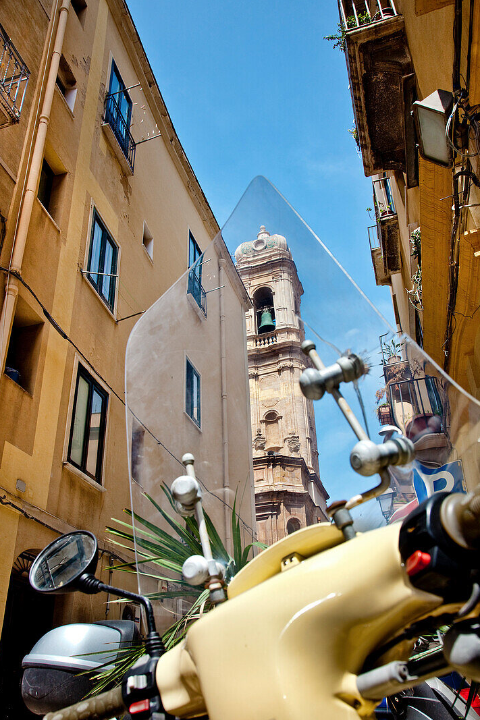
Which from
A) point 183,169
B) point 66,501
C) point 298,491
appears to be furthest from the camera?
point 183,169

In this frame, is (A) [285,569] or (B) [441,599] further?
(A) [285,569]

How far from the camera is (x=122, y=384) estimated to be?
1017cm

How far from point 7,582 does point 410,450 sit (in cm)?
602

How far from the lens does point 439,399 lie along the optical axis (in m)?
1.53

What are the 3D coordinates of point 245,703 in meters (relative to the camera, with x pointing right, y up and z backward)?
(0.01, -0.72, -1.25)

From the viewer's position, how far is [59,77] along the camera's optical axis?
1002 centimetres

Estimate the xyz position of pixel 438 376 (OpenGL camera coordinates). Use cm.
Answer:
(51, -4, -153)

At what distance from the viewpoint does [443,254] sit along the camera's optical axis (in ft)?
29.4

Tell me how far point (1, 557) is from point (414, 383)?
19.2ft

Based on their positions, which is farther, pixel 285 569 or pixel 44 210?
pixel 44 210

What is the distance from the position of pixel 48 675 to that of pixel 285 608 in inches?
132

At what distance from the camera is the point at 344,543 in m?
1.33

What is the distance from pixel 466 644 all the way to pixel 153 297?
38.0 ft

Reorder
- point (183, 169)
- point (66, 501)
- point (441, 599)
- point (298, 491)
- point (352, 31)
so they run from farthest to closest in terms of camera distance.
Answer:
point (183, 169)
point (352, 31)
point (66, 501)
point (298, 491)
point (441, 599)

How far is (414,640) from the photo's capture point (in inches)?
51.1

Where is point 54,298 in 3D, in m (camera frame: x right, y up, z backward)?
(-2.56, 0.85, -8.20)

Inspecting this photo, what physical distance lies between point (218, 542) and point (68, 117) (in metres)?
9.52

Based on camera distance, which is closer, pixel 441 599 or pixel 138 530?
pixel 441 599

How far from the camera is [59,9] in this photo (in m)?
9.80

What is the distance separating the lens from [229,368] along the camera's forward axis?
218cm

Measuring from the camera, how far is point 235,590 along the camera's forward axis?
58.8 inches

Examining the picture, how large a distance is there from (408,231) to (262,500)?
11.6m
